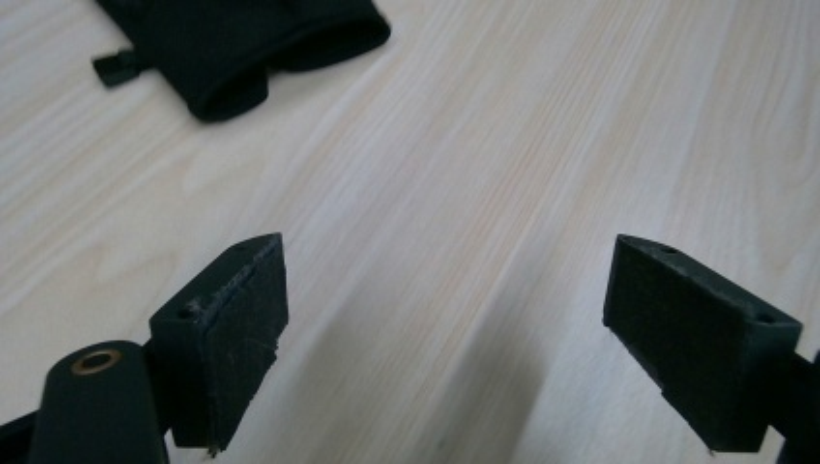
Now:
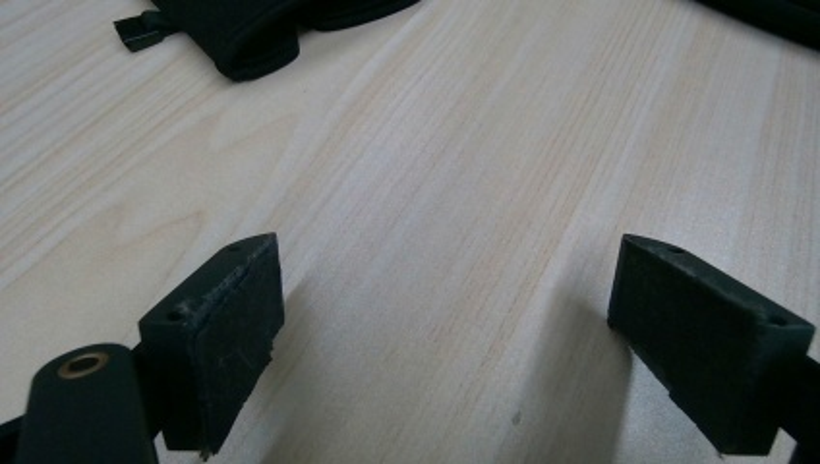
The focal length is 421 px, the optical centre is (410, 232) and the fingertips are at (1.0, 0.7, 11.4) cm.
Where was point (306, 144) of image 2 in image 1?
[272, 188]
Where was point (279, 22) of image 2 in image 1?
[251, 70]
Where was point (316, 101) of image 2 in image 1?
[282, 146]
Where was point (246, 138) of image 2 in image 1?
[217, 181]
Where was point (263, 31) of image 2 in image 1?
[234, 78]
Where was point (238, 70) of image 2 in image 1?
[210, 114]
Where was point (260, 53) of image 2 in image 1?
[230, 97]
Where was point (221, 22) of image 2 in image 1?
[196, 69]
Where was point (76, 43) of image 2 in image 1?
[53, 77]
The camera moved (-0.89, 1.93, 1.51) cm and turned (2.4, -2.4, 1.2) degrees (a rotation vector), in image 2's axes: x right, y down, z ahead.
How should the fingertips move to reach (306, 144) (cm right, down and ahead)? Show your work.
In image 1: (272, 188)
Lens distortion: small
Without the rotation = (272, 188) rotated by (-2.4, 2.4, -1.2) degrees = (291, 209)
Parallax in y = 209 - 144 = 65 px
Pixels from centre = 209 - 232 = -23 px
Depth = (focal length * move down - pixels from centre * move ahead) / parallax = (421 * 1.93 - (-23) * 1.51) / 65 = (812.53 - (-34.73)) / 65 = 847.26 / 65 = 13.0 cm
Right of the camera = (x - centre x) * depth / focal length = (306 - 410) * 13.0 / 421 = -3.2 cm
Down from the camera = (y - centre y) * depth / focal length = (144 - 232) * 13.0 / 421 = -2.7 cm
From the fingertips = (right, down, depth) - fingertips = (-3.2, -2.7, 13.0) - (1.0, 0.7, 11.4) = (-4.2, -3.4, 1.6) cm
If I closed now, would that point be between the fingertips? no
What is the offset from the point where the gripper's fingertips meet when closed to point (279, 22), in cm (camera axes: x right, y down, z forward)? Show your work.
In image 1: (251, 70)
Lens distortion: small
Without the rotation = (251, 70) rotated by (-2.4, 2.4, -1.2) degrees = (270, 95)
Parallax in y = 95 - 22 = 73 px
Pixels from centre = 95 - 232 = -137 px
Depth = (focal length * move down - pixels from centre * move ahead) / parallax = (421 * 1.93 - (-137) * 1.51) / 73 = (812.53 - (-206.87)) / 73 = 1019.4 / 73 = 14.0 cm
Right of the camera = (x - centre x) * depth / focal length = (279 - 410) * 14.0 / 421 = -4.4 cm
Down from the camera = (y - centre y) * depth / focal length = (22 - 232) * 14.0 / 421 = -7.0 cm
From the fingertips = (right, down, depth) - fingertips = (-4.4, -7.0, 14.0) - (1.0, 0.7, 11.4) = (-5.4, -7.7, 2.6) cm
If I closed now, would that point be between the fingertips? no
